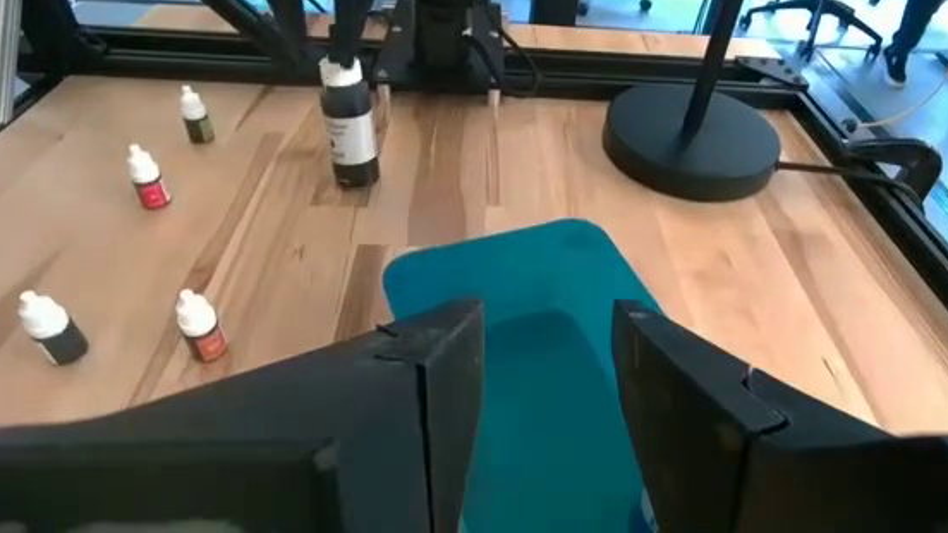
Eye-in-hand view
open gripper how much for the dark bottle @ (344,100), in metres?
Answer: 0.031 m.
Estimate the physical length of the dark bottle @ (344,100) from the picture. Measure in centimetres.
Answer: 9.1 cm.
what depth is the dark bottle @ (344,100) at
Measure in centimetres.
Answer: 38.1 cm.
